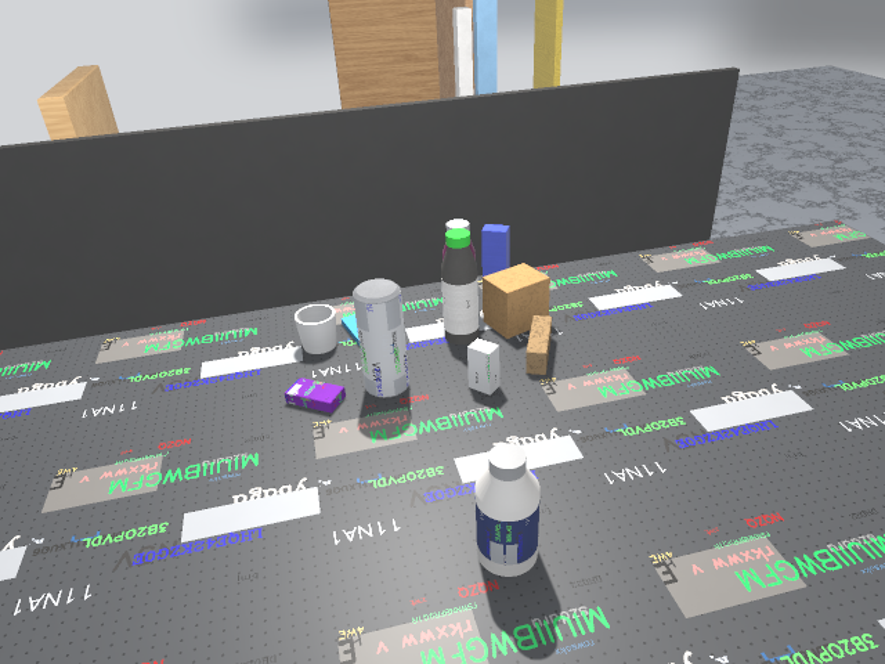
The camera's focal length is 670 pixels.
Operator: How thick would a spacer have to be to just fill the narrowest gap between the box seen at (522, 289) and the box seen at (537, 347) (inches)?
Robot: roughly 0.5 inches
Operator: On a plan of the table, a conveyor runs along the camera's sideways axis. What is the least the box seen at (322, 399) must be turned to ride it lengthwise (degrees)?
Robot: roughly 22°
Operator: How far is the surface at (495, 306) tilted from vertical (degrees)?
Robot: roughly 0°
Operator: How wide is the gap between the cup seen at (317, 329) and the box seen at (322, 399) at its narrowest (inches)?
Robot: roughly 2.7 inches
